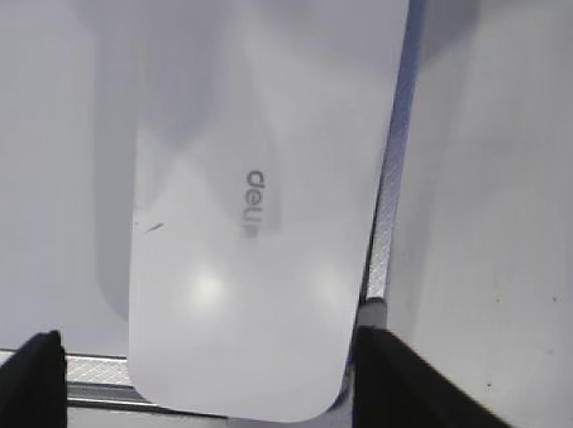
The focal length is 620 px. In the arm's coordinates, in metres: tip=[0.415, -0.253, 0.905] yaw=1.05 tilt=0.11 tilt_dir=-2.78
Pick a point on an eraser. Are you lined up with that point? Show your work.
Eraser: at (259, 201)
Spot straight below the gripper: (217, 276)
Error right in the picture: about 0.011 m
Error up in the picture: about 0.021 m
Picture right, in the arm's axes = (cos(yaw), sin(yaw)) = (cos(1.05), sin(1.05)) = (0.498, 0.867)
Picture up, in the arm's axes = (-sin(yaw), cos(yaw)) = (-0.867, 0.498)
Move = error right * picture right + error up * picture up = 0.011 * (0.498, 0.867) + 0.021 * (-0.867, 0.498) = (-0.013, 0.020) m
Goal = tip + move = (0.415, -0.253) + (-0.013, 0.020) = (0.402, -0.233) m
Distance to move = sqrt((-0.013)^2 + 0.020^2) = 0.024 m
Lined up (within 0.02 m)? 0.024 >= 0.02, so no
